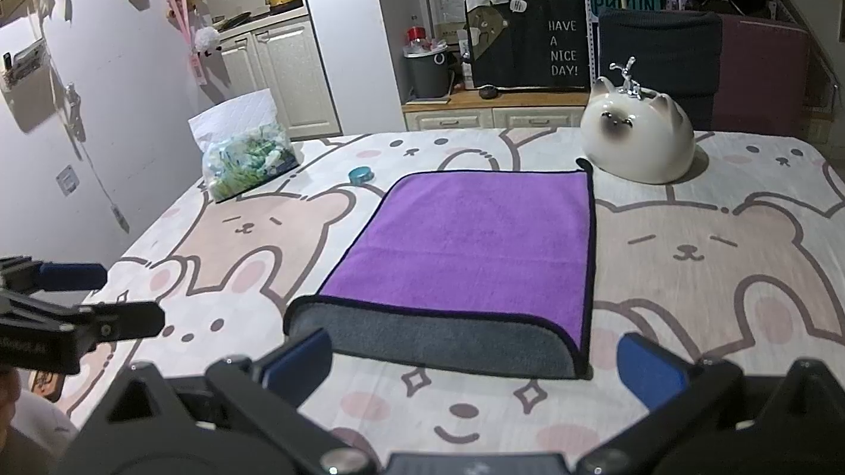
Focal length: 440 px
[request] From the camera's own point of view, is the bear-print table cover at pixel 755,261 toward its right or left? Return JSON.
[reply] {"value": "right"}
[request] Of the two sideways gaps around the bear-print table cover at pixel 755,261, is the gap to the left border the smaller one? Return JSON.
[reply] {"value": "no"}
